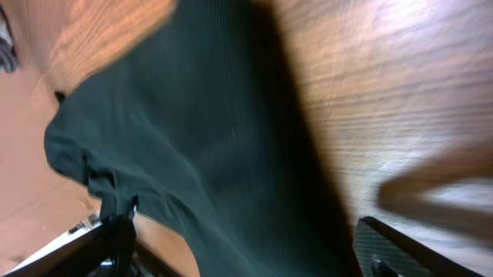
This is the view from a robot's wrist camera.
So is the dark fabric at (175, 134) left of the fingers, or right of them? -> left
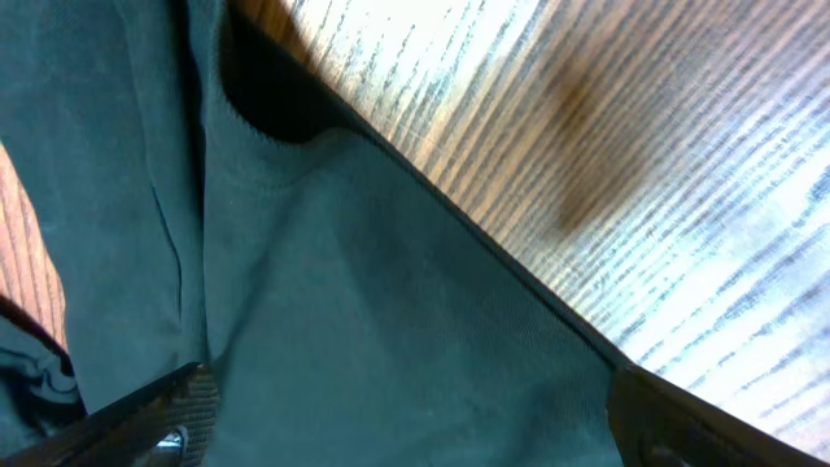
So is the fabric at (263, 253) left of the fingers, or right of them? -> left
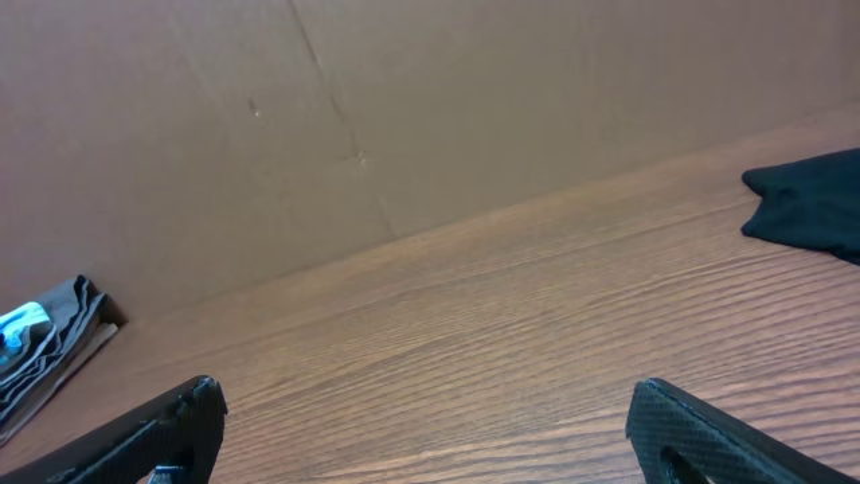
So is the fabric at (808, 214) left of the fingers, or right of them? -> right
